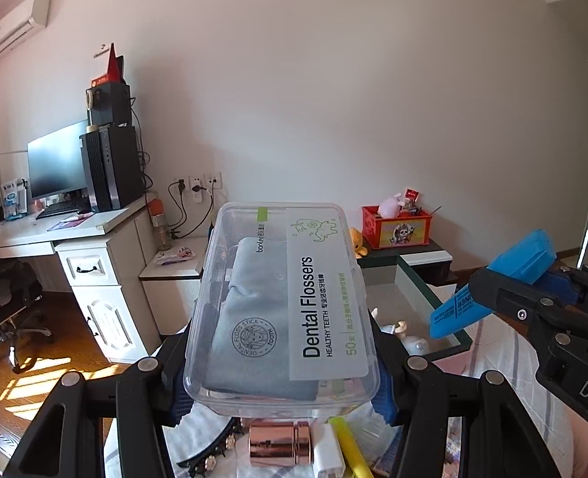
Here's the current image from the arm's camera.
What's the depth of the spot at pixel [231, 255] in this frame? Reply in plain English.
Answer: The spot at pixel [231, 255] appears at a camera distance of 10.0 centimetres.
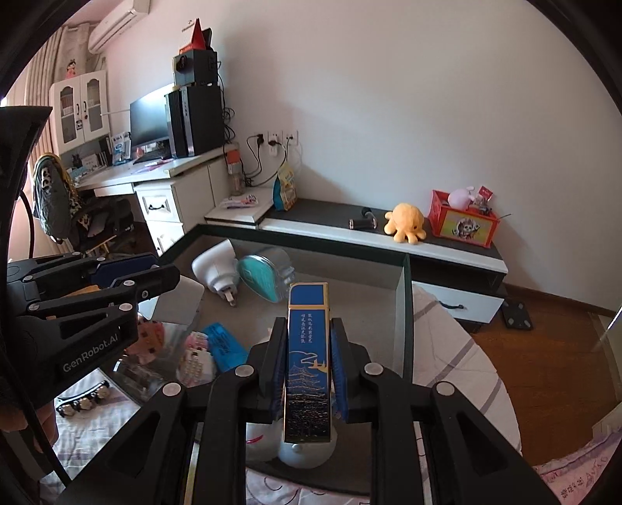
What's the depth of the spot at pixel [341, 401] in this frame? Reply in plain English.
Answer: The spot at pixel [341, 401] appears at a camera distance of 7.2 centimetres.
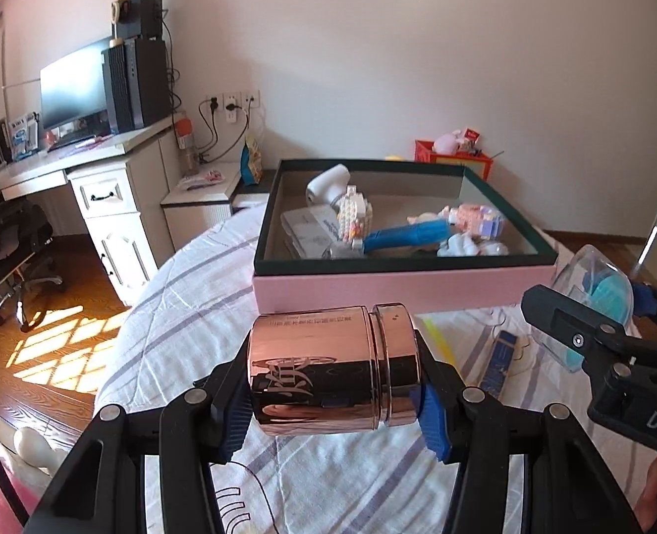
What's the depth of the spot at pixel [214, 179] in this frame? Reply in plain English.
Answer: The spot at pixel [214, 179] appears at a camera distance of 113.3 centimetres.
